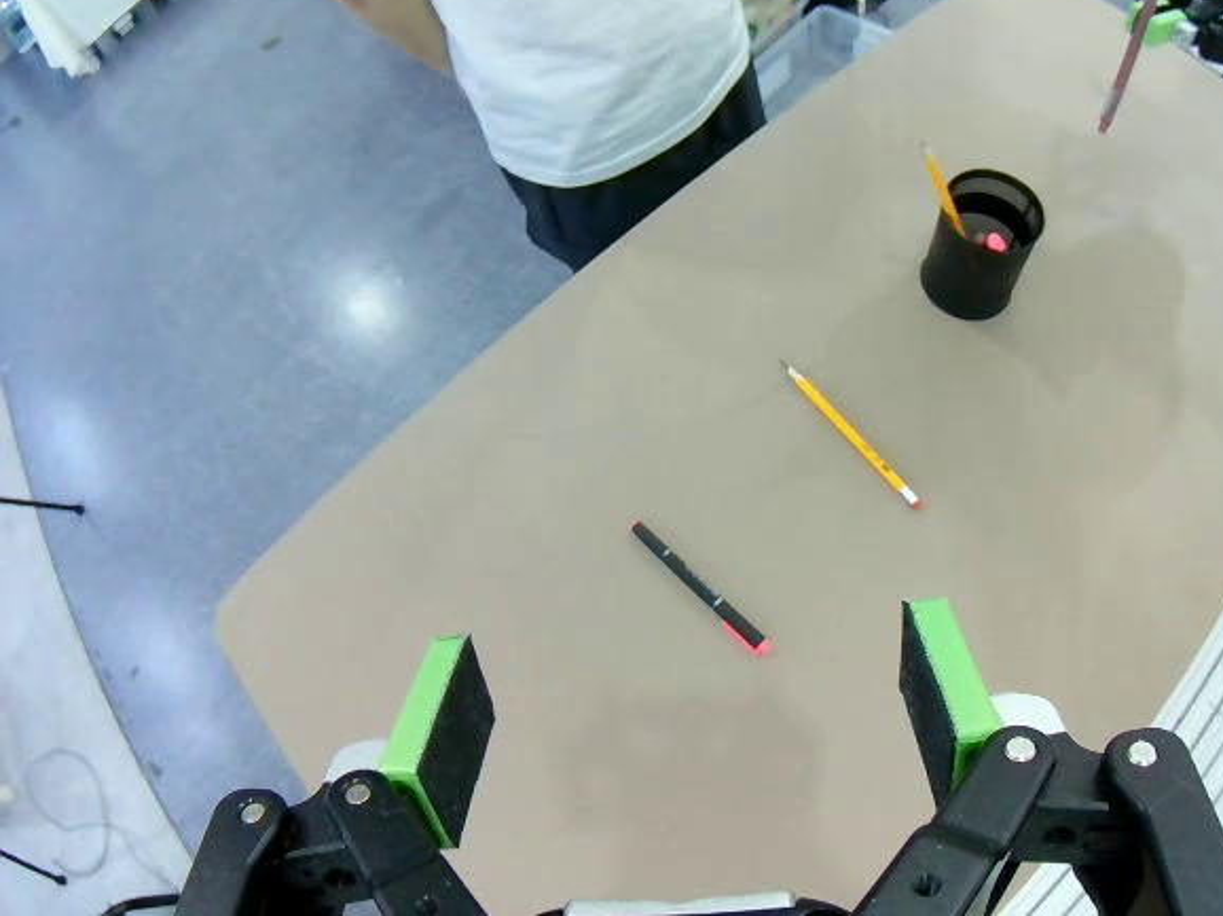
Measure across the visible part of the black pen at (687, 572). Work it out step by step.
Real size ~ 13.2 cm
Edge pixels: (637, 522), (764, 650)
Size in pixels = sqrt((764 - 637)**2 + (650 - 522)**2) = 180 px
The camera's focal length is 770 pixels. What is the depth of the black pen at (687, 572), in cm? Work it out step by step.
Depth = focal length * real size / size in pixels = 770 * 13.2 / 180 = 56.5 cm
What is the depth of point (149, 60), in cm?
250.6
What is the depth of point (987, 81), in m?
0.727
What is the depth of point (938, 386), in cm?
59.7
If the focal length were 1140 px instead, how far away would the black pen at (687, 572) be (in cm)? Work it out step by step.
Depth = focal length * real size / size in pixels = 1140 * 13.2 / 180 = 83.6 cm
